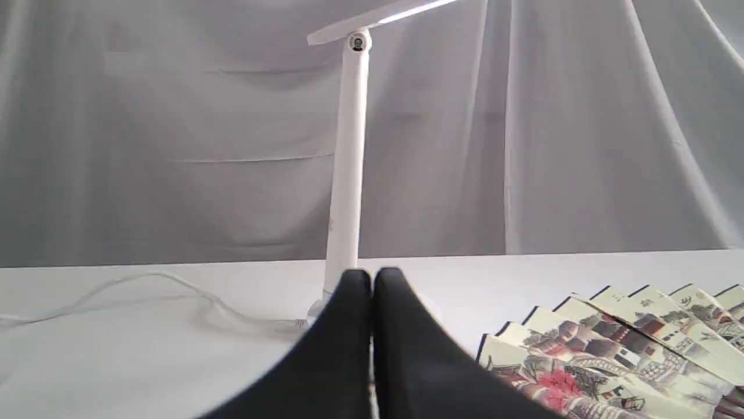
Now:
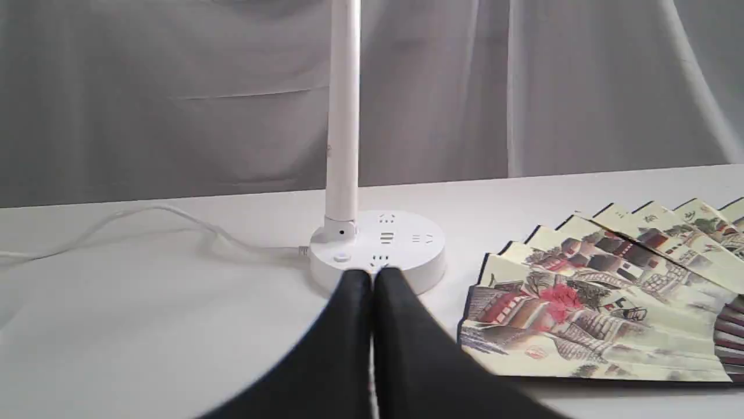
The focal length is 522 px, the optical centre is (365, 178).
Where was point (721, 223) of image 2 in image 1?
[716, 311]
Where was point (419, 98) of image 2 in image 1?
[419, 170]
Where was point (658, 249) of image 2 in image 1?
[655, 335]
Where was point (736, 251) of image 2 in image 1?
[732, 340]
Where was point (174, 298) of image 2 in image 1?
[167, 369]
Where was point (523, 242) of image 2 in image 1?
[520, 323]
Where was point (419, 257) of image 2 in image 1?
hidden
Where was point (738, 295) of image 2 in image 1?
[735, 387]
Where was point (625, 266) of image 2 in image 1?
[622, 353]
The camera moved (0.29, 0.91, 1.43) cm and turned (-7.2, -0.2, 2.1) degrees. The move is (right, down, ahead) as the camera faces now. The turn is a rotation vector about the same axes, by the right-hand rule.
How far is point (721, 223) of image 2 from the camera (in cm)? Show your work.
In image 1: (716, 311)
Lens distortion: small
Corrected for the turn = (716, 311) rotated by (7.2, 0.2, -2.1) degrees = (714, 231)
Parallax in y = 231 - 223 = 8 px, too small to triangulate
Depth ≈ 59.6 cm
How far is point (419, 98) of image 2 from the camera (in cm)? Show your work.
In image 1: (419, 170)
Lens distortion: small
Corrected for the turn = (419, 170) rotated by (7.2, 0.2, -2.1) degrees = (420, 102)
Parallax in y = 102 - 98 = 4 px, too small to triangulate
Depth ≈ 148.6 cm
